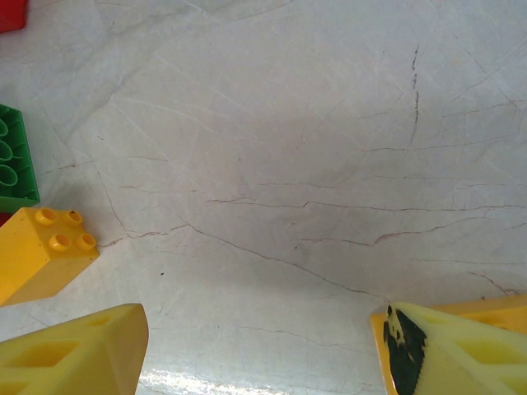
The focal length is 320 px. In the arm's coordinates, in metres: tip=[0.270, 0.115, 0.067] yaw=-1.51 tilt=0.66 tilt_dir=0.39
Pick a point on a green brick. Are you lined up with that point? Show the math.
Green brick: pixel (19, 192)
Where the gripper would land if lowered straight down: (294, 294)
Error right in the picture ≈ -0.160 m
Error up in the picture ≈ 0.055 m
Picture right, in the arm's axes = (cos(yaw), sin(yaw)) = (cos(-1.51), sin(-1.51)) = (0.061, -0.998)
Picture up, in the arm's axes = (-sin(yaw), cos(yaw)) = (0.998, 0.061)
Move = error right × picture right + error up × picture up = -0.160 × (0.061, -0.998) + 0.055 × (0.998, 0.061) = (0.045, 0.163) m
Goal = tip + move = (0.270, 0.115) + (0.045, 0.163) = (0.315, 0.278) m
Distance to move = √(0.045² + 0.163²) = 0.169 m
Lined up (within 0.02 m)? 0.169 ≥ 0.02, so no
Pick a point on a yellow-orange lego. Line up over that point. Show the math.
Yellow-orange lego: pixel (46, 246)
Where the gripper would land if lowered straight down: (294, 294)
Error right in the picture ≈ -0.111 m
Error up in the picture ≈ 0.023 m
Picture right, in the arm's axes = (cos(yaw), sin(yaw)) = (cos(-1.51), sin(-1.51)) = (0.061, -0.998)
Picture up, in the arm's axes = (-sin(yaw), cos(yaw)) = (0.998, 0.061)
Move = error right × picture right + error up × picture up = -0.111 × (0.061, -0.998) + 0.023 × (0.998, 0.061) = (0.016, 0.112) m
Goal = tip + move = (0.270, 0.115) + (0.016, 0.112) = (0.286, 0.227) m
Distance to move = √(0.016² + 0.112²) = 0.113 m
Lined up before the move (within 0.02 m)? 0.113 ≥ 0.02, so no
